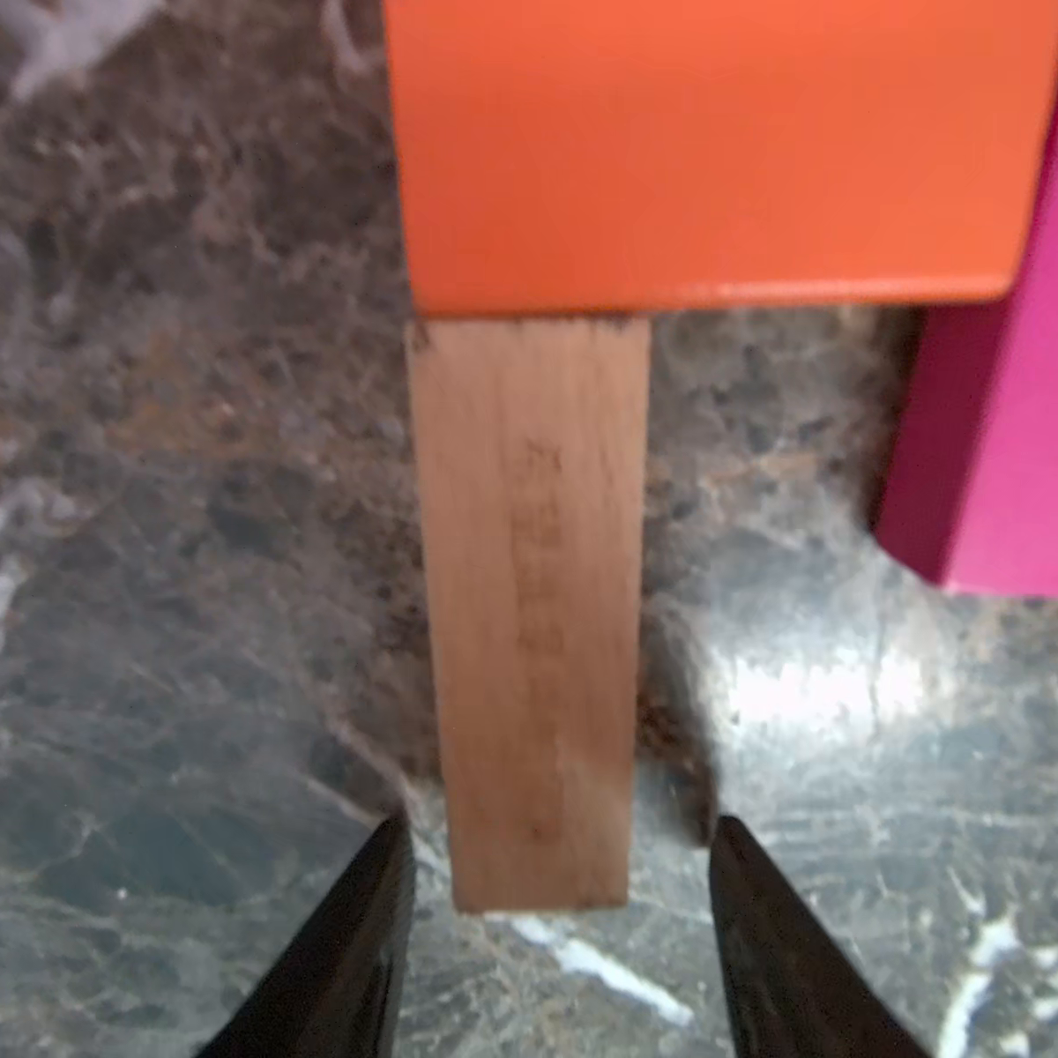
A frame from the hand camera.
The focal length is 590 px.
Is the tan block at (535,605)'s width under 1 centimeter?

Nope

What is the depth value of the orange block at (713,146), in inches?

Around 2.1 inches

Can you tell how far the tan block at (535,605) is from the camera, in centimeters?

Around 6.8 centimeters

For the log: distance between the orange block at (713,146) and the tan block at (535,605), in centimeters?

Around 4.7 centimeters

